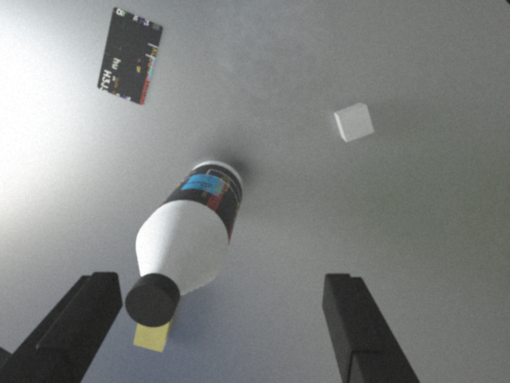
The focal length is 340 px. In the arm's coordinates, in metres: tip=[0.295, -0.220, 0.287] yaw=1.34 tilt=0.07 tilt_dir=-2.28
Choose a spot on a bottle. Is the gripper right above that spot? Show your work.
Bottle: at (184, 242)
Spot straight below the gripper: (264, 129)
Error right in the image ≈ -0.048 m
Error up in the image ≈ -0.051 m
Image right, in the arm's axes = (cos(yaw), sin(yaw)) = (cos(1.34), sin(1.34)) = (0.229, 0.973)
Image up, in the arm's axes = (-sin(yaw), cos(yaw)) = (-0.973, 0.229)
Move = error right * image right + error up * image up = -0.048 * (0.229, 0.973) + (-0.051) * (-0.973, 0.229) = (0.039, -0.058) m
Target = tip + move = (0.295, -0.220) + (0.039, -0.058) = (0.334, -0.278) m
Distance to move = sqrt(0.039^2 + (-0.058)^2) = 0.070 m
Lined up (within 0.02 m)? 0.070 >= 0.02, so no
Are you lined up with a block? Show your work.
Block: at (354, 122)
Spot straight below the gripper: (264, 129)
Error right in the image ≈ 0.092 m
Error up in the image ≈ 0.013 m
Image right, in the arm's axes = (cos(yaw), sin(yaw)) = (cos(1.34), sin(1.34)) = (0.229, 0.973)
Image up, in the arm's axes = (-sin(yaw), cos(yaw)) = (-0.973, 0.229)
Move = error right * image right + error up * image up = 0.092 * (0.229, 0.973) + 0.013 * (-0.973, 0.229) = (0.008, 0.092) m
Target = tip + move = (0.295, -0.220) + (0.008, 0.092) = (0.303, -0.128) m
Distance to move = sqrt(0.008^2 + 0.092^2) = 0.092 m
Lined up (within 0.02 m)? 0.092 >= 0.02, so no
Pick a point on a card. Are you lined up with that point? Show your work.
Card: at (129, 56)
Spot straight below the gripper: (264, 129)
Error right in the image ≈ -0.145 m
Error up in the image ≈ 0.076 m
Image right, in the arm's axes = (cos(yaw), sin(yaw)) = (cos(1.34), sin(1.34)) = (0.229, 0.973)
Image up, in the arm's axes = (-sin(yaw), cos(yaw)) = (-0.973, 0.229)
Move = error right * image right + error up * image up = -0.145 * (0.229, 0.973) + 0.076 * (-0.973, 0.229) = (-0.107, -0.124) m
Target = tip + move = (0.295, -0.220) + (-0.107, -0.124) = (0.188, -0.344) m
Distance to move = sqrt((-0.107)^2 + (-0.124)^2) = 0.164 m
Lined up (within 0.02 m)? 0.164 >= 0.02, so no
